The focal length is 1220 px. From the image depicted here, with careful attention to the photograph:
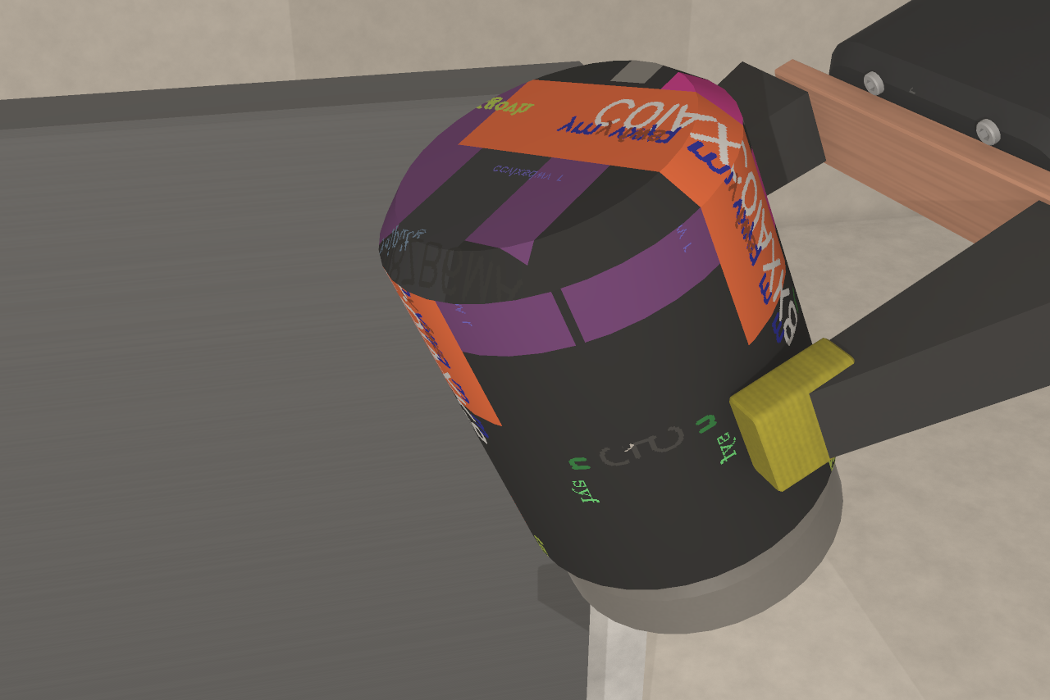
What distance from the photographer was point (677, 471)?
0.697ft

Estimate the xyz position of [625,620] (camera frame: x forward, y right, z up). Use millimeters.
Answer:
(250, 21, -55)

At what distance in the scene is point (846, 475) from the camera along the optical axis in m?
2.220

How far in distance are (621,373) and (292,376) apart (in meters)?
0.642

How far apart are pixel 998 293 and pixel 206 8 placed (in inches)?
104.34

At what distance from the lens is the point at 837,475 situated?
0.838 ft

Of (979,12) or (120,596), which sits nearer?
(979,12)

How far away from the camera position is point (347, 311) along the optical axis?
31.57 inches

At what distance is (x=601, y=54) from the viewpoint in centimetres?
284.5

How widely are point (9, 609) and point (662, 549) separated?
755 mm

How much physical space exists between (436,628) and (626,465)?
0.776 metres

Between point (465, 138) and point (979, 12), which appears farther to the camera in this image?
point (979, 12)

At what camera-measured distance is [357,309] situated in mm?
803

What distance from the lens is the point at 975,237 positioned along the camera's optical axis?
241mm

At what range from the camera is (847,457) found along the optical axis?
89.24 inches

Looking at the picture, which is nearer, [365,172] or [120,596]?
[365,172]

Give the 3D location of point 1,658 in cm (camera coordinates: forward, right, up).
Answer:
(87.5, -37.6, -22.2)
